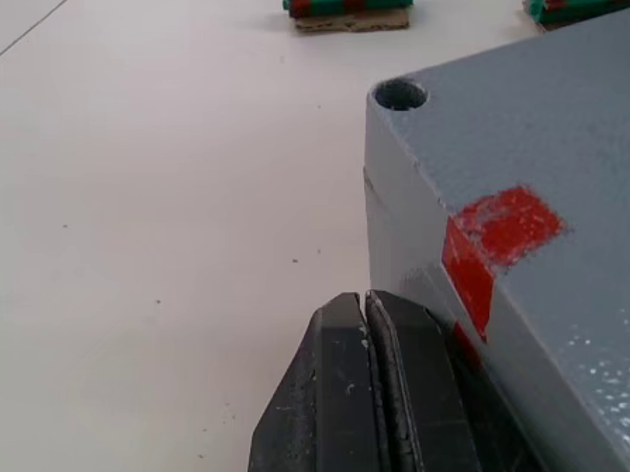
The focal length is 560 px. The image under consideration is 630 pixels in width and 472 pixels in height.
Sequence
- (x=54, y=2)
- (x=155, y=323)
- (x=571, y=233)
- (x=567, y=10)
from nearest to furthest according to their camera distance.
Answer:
(x=571, y=233), (x=155, y=323), (x=567, y=10), (x=54, y=2)

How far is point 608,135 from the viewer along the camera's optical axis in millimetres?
72

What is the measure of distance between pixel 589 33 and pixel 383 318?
0.05m

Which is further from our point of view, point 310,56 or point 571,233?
point 310,56

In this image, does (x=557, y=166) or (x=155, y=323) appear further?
(x=155, y=323)

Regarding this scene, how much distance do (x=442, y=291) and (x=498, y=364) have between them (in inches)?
0.49

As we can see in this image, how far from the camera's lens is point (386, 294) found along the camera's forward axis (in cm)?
8.4

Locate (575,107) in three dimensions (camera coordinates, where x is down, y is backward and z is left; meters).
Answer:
(-0.017, -0.076, -0.035)

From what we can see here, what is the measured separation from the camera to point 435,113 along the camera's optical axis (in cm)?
7.6

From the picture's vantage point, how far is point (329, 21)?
0.20 meters

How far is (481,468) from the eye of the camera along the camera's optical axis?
60mm

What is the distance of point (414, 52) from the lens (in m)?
0.19

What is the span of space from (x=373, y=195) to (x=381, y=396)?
0.108 ft

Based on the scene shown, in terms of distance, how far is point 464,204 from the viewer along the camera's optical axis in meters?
0.07

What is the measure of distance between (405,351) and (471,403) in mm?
10

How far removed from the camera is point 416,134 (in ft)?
0.24

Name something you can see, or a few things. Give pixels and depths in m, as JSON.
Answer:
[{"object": "lid", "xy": [591, 212], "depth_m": 0.064}]

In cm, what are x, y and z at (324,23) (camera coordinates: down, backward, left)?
(-7.6, -20.1, -0.3)
